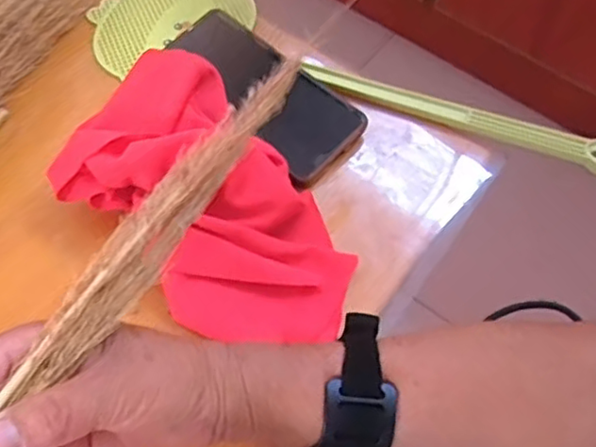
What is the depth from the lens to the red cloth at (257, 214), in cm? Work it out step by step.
Opposite edges: (106, 102), (335, 338)
Physical span parallel to the image plane ≈ 22.3 cm
Span in pixels = √((335 − 106)² + (338 − 102)²) = 329 px
Focal length ≈ 630 px
Depth = focal length × physical span ÷ span in pixels = 630 × 22.3 ÷ 329 = 42.7 cm
